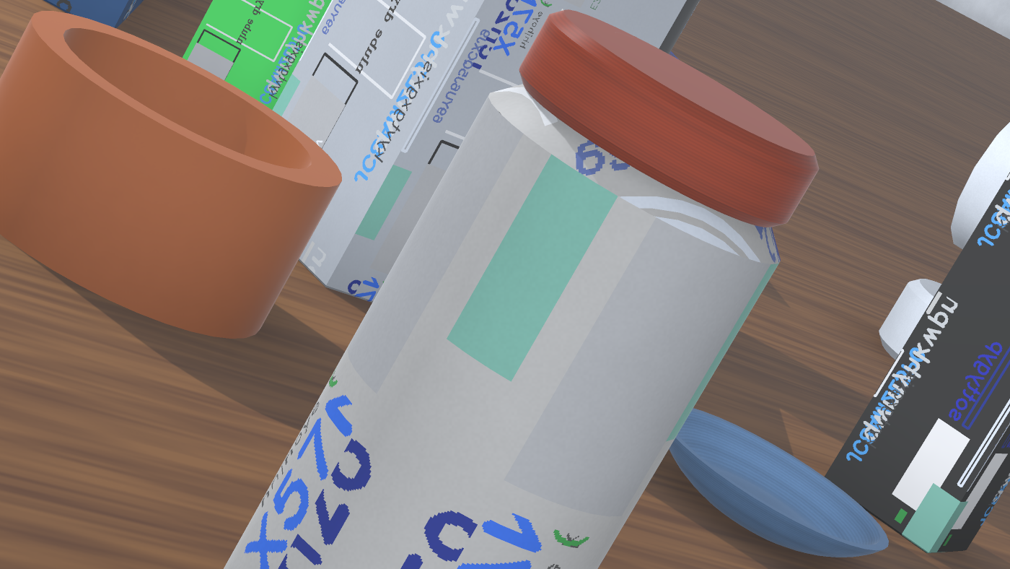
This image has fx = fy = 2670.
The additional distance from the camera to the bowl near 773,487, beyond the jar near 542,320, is 40 centimetres.
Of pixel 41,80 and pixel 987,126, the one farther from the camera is pixel 987,126.
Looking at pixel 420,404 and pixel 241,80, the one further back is pixel 241,80.
